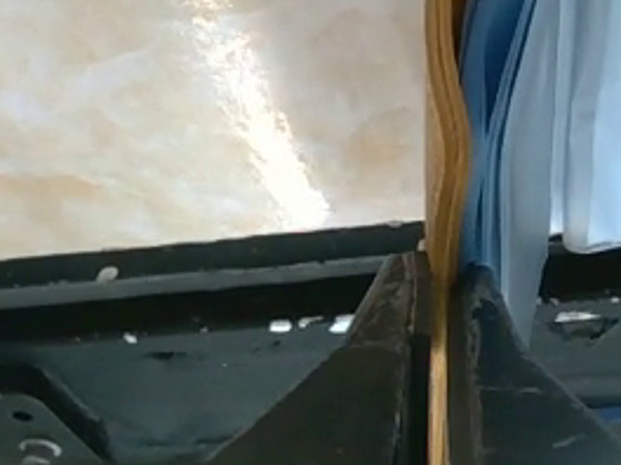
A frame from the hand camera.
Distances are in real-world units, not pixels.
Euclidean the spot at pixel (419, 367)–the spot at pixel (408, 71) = 11.2 centimeters
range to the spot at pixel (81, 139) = 23.4 centimeters
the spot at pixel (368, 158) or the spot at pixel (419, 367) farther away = the spot at pixel (368, 158)
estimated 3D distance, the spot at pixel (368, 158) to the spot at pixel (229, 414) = 13.6 centimeters
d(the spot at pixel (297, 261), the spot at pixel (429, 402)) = 17.8 centimeters
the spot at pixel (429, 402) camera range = 9.7 centimeters
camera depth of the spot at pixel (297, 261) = 27.4 centimeters
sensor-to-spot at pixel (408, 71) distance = 20.5 centimeters
